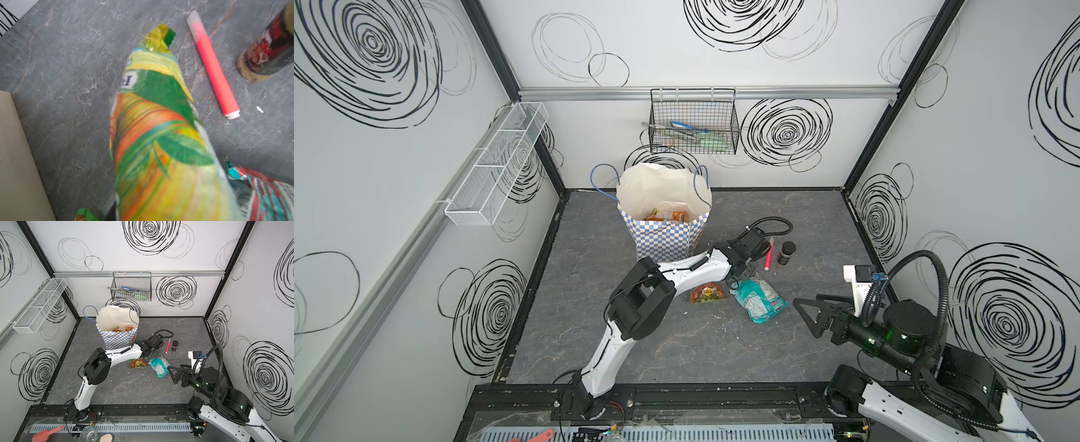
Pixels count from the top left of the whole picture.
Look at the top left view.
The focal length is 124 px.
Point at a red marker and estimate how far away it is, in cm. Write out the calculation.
Pixel: (213, 70)
Endpoints: (190, 13), (234, 118)
Size in pixels = √((234 - 190)² + (118 - 13)²) = 114 px
True size ≈ 13.4 cm
Depth = focal length · true size / size in pixels = 124 · 13.4 / 114 = 14.6 cm
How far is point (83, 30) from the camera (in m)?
0.21
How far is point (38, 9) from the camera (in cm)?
24.1
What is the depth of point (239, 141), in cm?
13.9
